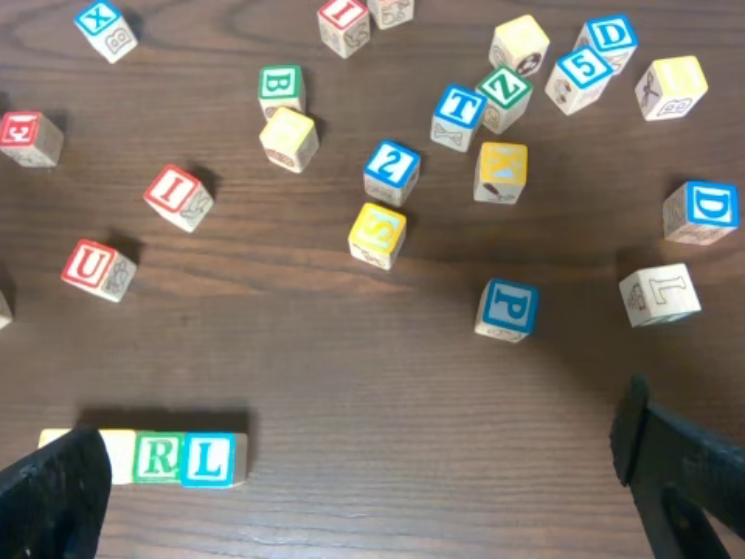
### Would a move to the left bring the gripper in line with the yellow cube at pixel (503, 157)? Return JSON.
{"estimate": false}

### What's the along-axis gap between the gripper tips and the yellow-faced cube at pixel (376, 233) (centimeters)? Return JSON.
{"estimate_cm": 23.7}

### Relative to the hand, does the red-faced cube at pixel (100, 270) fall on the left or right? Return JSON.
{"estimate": "left"}

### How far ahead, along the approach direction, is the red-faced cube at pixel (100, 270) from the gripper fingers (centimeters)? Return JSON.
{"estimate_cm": 23.2}

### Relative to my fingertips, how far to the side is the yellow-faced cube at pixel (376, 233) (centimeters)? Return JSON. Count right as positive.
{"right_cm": 1.4}

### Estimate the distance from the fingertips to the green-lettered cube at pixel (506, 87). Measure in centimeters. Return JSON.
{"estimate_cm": 32.9}

